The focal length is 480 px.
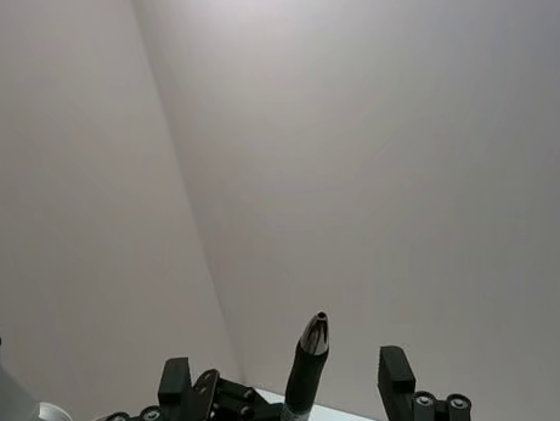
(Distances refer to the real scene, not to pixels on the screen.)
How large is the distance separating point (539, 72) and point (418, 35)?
138 millimetres

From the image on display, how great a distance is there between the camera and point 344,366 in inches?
31.00

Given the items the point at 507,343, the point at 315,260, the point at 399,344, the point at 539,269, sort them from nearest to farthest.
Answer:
the point at 539,269, the point at 507,343, the point at 399,344, the point at 315,260

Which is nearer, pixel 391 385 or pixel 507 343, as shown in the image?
pixel 391 385

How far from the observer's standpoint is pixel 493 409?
0.609 m

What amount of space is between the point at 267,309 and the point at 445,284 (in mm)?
369

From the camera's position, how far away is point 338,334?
77.6 cm

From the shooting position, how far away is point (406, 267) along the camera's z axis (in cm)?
65.8

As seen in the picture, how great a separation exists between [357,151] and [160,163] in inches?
16.09

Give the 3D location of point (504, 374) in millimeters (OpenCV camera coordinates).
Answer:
(278, 202, 585)

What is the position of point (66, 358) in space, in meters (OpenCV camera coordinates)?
(-0.338, 0.234, 0.740)

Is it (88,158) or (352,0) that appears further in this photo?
(88,158)

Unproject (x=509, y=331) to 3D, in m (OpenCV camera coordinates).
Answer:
(0.273, 0.144, 0.565)

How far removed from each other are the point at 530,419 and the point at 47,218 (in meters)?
0.723

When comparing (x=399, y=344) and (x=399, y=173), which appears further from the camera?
(x=399, y=344)

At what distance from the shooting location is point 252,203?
83.5cm

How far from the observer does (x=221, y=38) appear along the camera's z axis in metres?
0.771

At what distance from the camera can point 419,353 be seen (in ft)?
2.228

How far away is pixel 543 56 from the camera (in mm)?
466

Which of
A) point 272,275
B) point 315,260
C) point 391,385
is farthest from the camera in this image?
point 272,275

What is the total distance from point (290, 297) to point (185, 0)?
535mm

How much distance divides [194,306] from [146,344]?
123 mm

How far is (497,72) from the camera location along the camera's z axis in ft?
1.643
